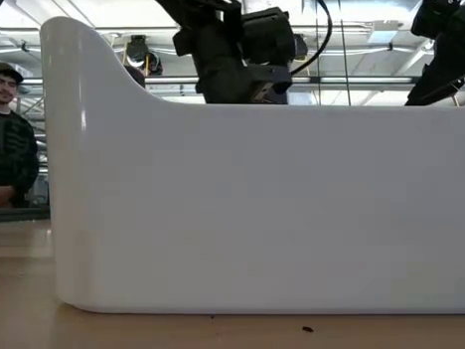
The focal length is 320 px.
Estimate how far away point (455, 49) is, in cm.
37.1
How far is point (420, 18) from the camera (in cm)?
42.1
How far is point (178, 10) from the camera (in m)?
0.425
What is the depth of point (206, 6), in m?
0.409
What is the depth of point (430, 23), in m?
0.426
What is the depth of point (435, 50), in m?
0.391
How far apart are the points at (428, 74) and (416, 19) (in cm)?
9.6
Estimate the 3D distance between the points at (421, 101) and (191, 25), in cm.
33.6
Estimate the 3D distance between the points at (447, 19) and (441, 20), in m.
0.065
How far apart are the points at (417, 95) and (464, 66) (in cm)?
5.7
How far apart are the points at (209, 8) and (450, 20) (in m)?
0.282
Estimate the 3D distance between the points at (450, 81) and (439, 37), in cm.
5.2
